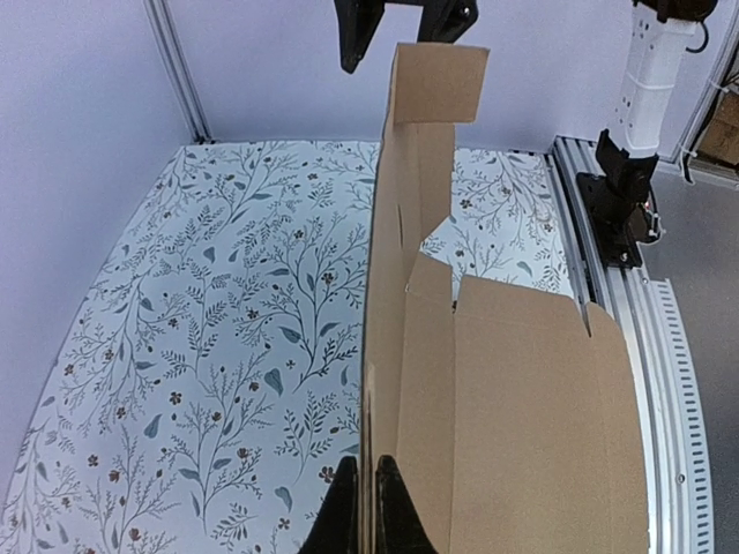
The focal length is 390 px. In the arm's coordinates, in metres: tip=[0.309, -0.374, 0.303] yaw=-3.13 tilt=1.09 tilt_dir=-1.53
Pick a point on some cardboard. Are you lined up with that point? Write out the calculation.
Cardboard: pixel (501, 406)
Going straight down, the gripper lands at: (383, 515)
Error right in the image ≈ 0.120 m
Error up in the image ≈ 0.100 m
Image right, in the arm's axes = (cos(yaw), sin(yaw)) = (cos(-3.13), sin(-3.13)) = (-1.000, -0.012)
Image up, in the arm's axes = (-sin(yaw), cos(yaw)) = (0.012, -1.000)
Move = error right × image right + error up × image up = 0.120 × (-1.000, -0.012) + 0.100 × (0.012, -1.000) = (-0.119, -0.101) m
Goal = tip + move = (0.309, -0.374) + (-0.119, -0.101) = (0.190, -0.475) m
Length of the move = √((-0.119)² + (-0.101)²) = 0.156 m
Lined up (within 0.02 m)? 0.156 ≥ 0.02, so no
